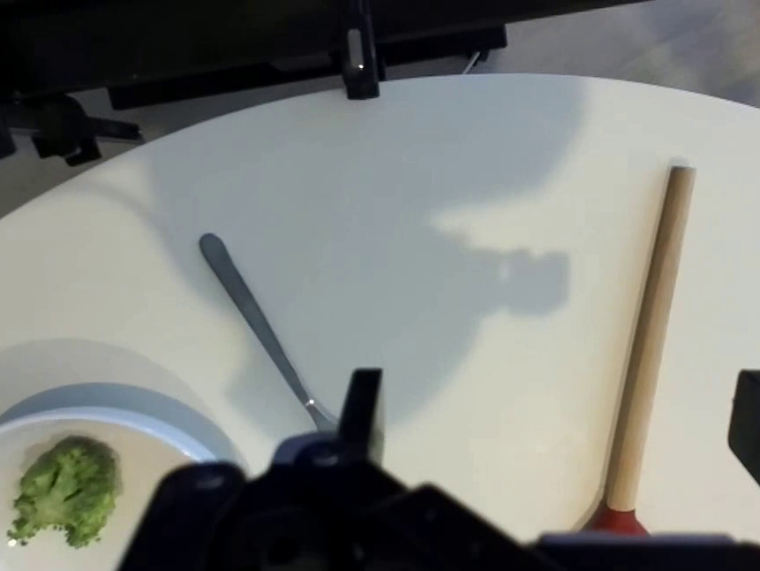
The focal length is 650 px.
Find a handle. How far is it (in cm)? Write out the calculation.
Pixel: (639, 385)
Edge pixels: (616, 510), (679, 167)
Apparent span = sqrt((679 - 616)^2 + (510 - 167)^2) = 349 px
Physical span: about 21.9 cm
Distance from the camera = focal length * physical span / apparent span = 650 * 21.9 / 349 = 40.8 cm
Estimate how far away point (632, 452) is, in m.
0.412
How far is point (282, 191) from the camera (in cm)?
37.0
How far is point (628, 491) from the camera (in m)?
0.416
